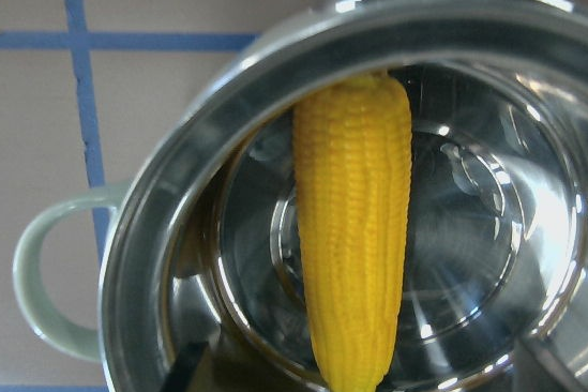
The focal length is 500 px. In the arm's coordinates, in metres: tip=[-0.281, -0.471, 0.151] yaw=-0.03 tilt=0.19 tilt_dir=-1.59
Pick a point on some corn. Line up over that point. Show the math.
Corn: pixel (353, 125)
Spot straight below the gripper: (348, 271)
Error right in the picture ~ 0.001 m
Error up in the picture ~ 0.063 m
Picture right, in the arm's axes = (cos(yaw), sin(yaw)) = (cos(-0.03), sin(-0.03)) = (1.000, -0.030)
Picture up, in the arm's axes = (-sin(yaw), cos(yaw)) = (0.030, 1.000)
Move = error right * picture right + error up * picture up = 0.001 * (1.000, -0.030) + 0.063 * (0.030, 1.000) = (0.003, 0.063) m
Target = tip + move = (-0.281, -0.471) + (0.003, 0.063) = (-0.278, -0.408) m
Length of the move = sqrt(0.003**2 + 0.063**2) = 0.063 m
Lined up before the move (within 0.02 m)? 0.063 >= 0.02, so no
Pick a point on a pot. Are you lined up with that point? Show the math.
Pot: pixel (484, 279)
Spot straight below the gripper: (348, 271)
Error right in the picture ~ 0.078 m
Error up in the picture ~ -0.036 m
Picture right, in the arm's axes = (cos(yaw), sin(yaw)) = (cos(-0.03), sin(-0.03)) = (1.000, -0.030)
Picture up, in the arm's axes = (-sin(yaw), cos(yaw)) = (0.030, 1.000)
Move = error right * picture right + error up * picture up = 0.078 * (1.000, -0.030) + (-0.036) * (0.030, 1.000) = (0.077, -0.038) m
Target = tip + move = (-0.281, -0.471) + (0.077, -0.038) = (-0.204, -0.509) m
Length of the move = sqrt(0.077**2 + (-0.038)**2) = 0.086 m
Lined up (within 0.02 m)? 0.086 >= 0.02, so no
